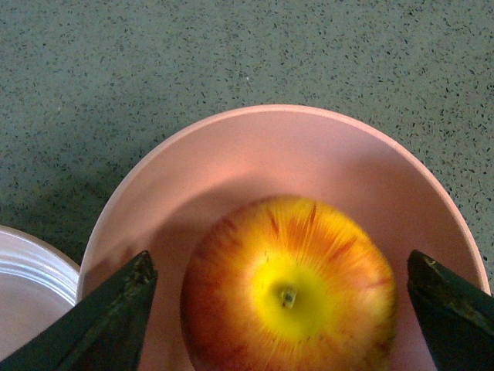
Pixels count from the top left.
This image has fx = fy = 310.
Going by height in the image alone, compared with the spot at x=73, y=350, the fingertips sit higher.
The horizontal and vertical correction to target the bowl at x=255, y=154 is 0.5cm left and 1.6cm up.
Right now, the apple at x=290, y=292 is 1.9cm from the gripper tips.
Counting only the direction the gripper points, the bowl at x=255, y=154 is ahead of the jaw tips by 4.4cm.
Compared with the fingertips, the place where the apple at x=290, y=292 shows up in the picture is lower.
